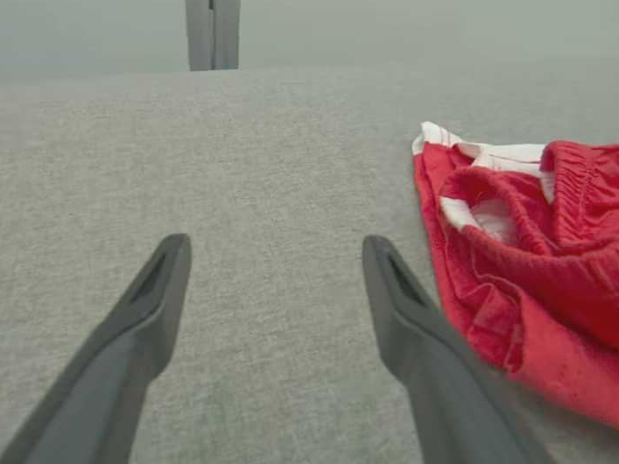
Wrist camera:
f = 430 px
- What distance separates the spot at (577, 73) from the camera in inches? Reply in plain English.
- Close to 17.0 inches.
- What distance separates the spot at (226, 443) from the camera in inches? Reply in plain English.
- Close to 5.1 inches.
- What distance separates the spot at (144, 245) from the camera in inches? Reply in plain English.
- Close to 7.0 inches.
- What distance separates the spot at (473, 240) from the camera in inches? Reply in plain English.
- Close to 7.4 inches.
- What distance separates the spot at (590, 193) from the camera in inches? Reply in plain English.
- Close to 8.3 inches.
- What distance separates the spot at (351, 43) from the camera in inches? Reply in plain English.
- Close to 27.1 inches.
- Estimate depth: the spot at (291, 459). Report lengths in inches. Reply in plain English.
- The depth is 5.1 inches.
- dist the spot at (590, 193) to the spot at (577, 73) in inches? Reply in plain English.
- Just about 11.3 inches.
